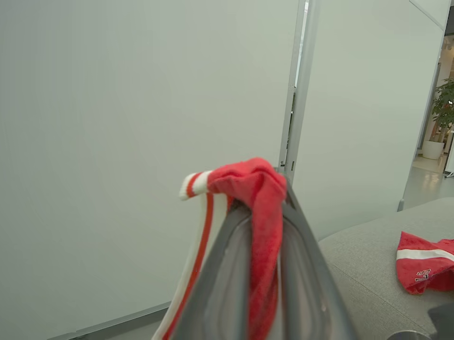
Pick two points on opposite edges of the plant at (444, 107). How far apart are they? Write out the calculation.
Physical size ~ 113.9 cm
Edges: (437, 141), (452, 77)
Size in pixels = sqrt((452 - 437)**2 + (141 - 77)**2) = 66 px
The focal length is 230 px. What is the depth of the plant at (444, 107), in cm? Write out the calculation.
Distance from the camera = focal length * physical size / size in pixels = 230 * 113.9 / 66 = 396.9 cm
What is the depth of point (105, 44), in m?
0.45
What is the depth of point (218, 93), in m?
0.61
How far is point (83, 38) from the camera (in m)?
0.42
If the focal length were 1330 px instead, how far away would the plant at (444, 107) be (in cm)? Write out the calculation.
Distance from the camera = focal length * physical size / size in pixels = 1330 * 113.9 / 66 = 2295.3 cm
